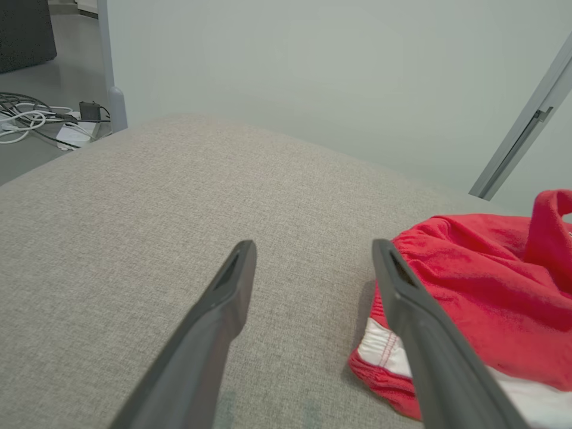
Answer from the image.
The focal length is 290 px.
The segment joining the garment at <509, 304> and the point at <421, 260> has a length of 6 cm.
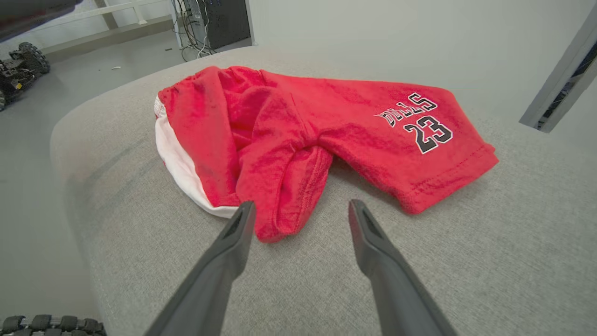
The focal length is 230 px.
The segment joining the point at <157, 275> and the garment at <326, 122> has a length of 18 cm.
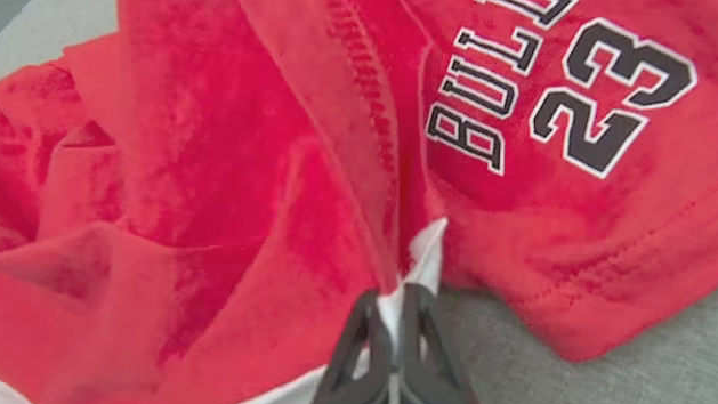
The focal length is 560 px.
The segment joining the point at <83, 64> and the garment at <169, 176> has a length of 9 cm.
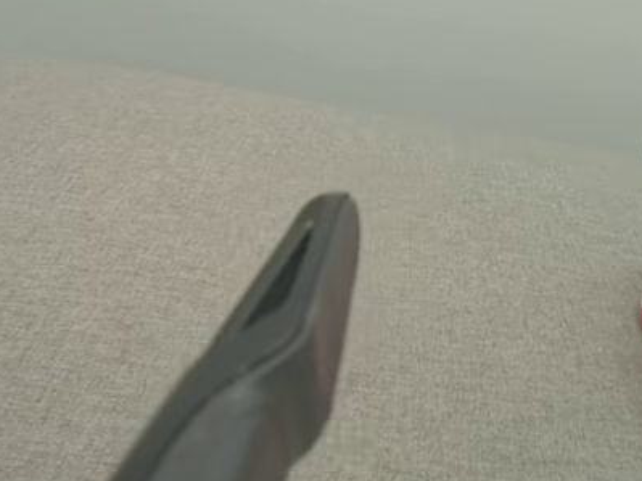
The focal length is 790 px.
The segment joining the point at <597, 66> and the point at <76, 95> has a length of 49 cm.
